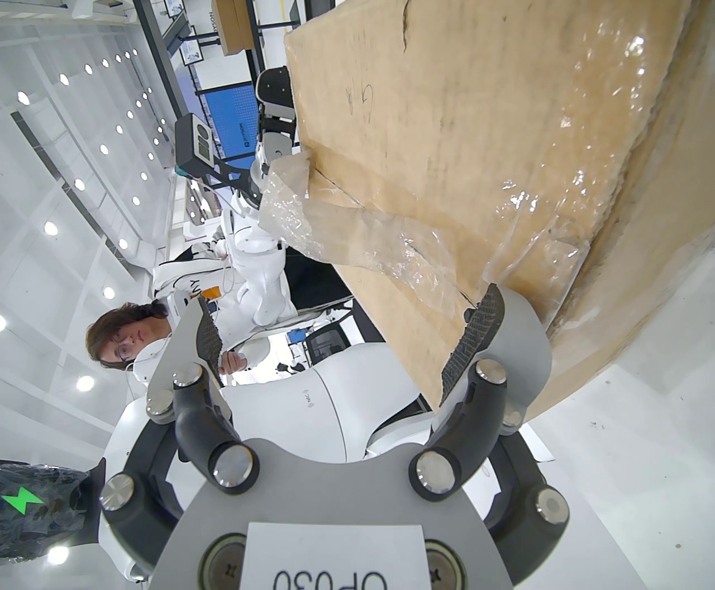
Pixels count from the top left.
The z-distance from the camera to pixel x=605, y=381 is 8.7 in.
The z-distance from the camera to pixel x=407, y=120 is 4.7 in.
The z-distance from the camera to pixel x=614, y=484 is 9.0 in.
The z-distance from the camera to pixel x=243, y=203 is 16.2 in.
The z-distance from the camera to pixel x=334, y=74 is 6.9 in.
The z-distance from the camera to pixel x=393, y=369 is 21.9 in.
